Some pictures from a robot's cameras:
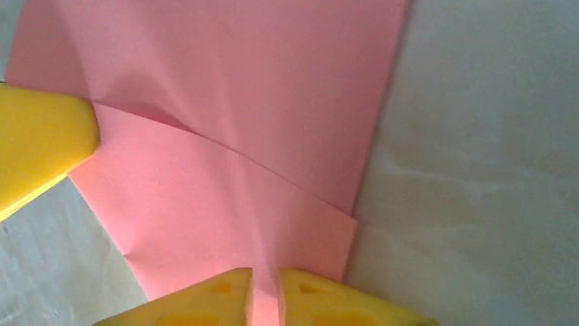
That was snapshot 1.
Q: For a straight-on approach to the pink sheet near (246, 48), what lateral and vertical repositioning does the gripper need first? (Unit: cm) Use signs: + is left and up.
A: +0, +5
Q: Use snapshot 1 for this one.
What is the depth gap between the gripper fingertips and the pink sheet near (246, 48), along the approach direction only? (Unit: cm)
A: 2
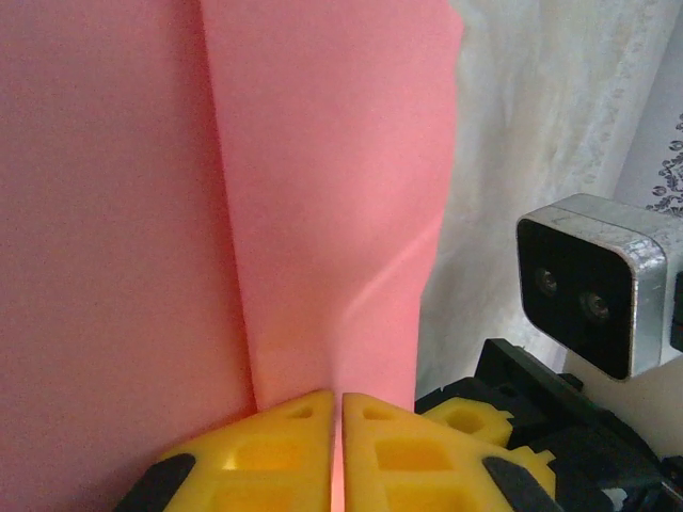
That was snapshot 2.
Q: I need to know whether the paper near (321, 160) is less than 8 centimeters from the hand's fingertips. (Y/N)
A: Y
